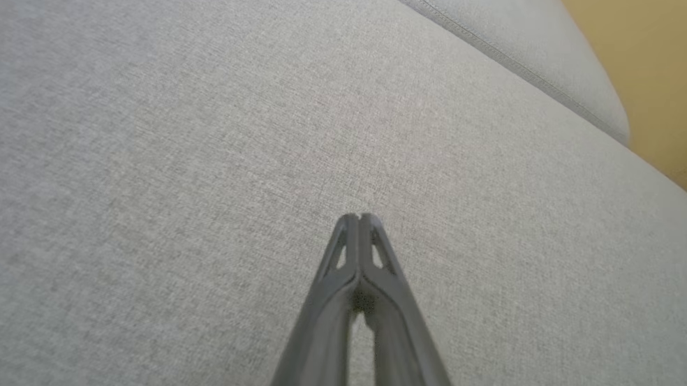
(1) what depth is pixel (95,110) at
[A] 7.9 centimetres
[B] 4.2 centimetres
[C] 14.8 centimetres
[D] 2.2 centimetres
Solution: C
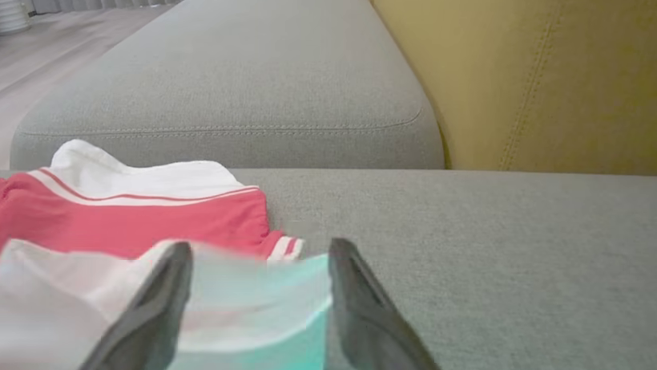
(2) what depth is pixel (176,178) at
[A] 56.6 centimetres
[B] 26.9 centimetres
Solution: B
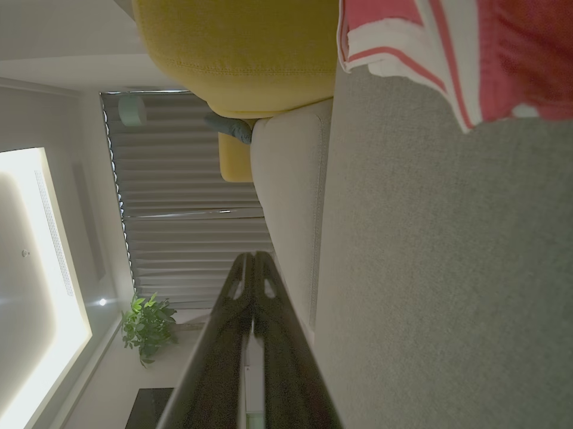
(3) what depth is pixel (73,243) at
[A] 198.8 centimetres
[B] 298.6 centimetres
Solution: B
